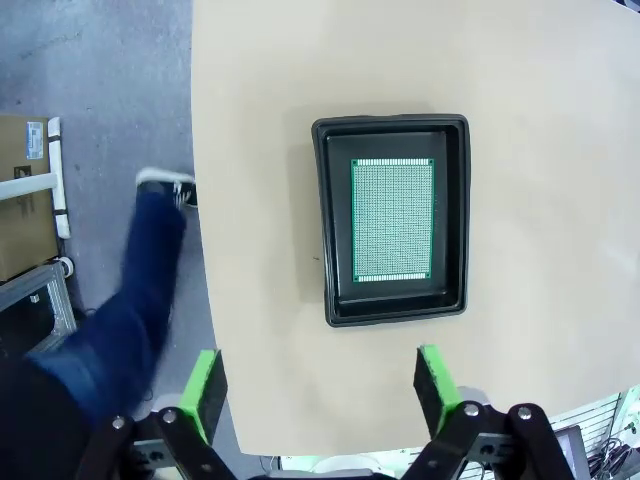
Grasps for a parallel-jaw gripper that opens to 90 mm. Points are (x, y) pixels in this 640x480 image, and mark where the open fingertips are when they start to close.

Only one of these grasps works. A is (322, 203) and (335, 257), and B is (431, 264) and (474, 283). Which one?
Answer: B

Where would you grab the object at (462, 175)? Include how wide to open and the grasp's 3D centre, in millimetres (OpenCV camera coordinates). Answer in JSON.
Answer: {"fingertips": [[310, 226], [346, 223]], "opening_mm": 33, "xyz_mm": [8, -18, 332]}

